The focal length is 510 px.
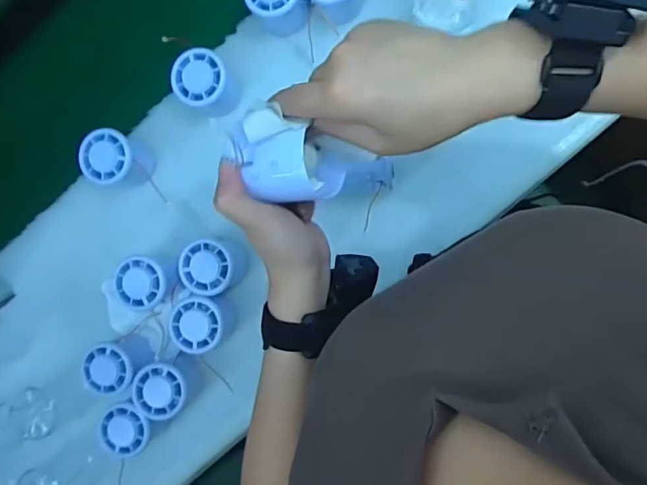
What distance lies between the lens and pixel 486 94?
238mm

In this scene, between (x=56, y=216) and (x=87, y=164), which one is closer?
(x=87, y=164)

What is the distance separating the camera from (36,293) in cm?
58.8

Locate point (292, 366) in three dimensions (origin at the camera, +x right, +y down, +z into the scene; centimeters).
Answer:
(-2.1, 8.6, 35.1)

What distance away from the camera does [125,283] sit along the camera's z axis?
1.709ft

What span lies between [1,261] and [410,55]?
0.557m

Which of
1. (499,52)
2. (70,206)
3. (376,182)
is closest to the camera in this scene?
(499,52)

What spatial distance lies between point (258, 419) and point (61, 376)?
14.23 inches

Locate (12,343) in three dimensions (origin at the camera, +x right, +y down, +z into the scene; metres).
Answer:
(-0.343, 0.112, 0.572)

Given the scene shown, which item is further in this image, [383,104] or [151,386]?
[151,386]

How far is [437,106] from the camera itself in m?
0.245

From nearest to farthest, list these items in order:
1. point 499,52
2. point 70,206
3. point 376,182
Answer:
point 499,52, point 376,182, point 70,206

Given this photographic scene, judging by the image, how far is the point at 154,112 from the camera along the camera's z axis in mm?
562

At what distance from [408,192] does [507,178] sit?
10.3cm

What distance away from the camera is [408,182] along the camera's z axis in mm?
510

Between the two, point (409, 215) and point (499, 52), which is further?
point (409, 215)

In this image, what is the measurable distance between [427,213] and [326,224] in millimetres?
110

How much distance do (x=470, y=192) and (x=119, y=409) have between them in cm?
42.4

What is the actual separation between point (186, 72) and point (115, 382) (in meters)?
0.321

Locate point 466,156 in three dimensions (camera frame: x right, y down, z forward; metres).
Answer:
(0.145, -0.086, 0.506)

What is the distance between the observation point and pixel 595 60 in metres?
0.225

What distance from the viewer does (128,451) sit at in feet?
1.734

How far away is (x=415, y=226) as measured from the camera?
52.9 centimetres
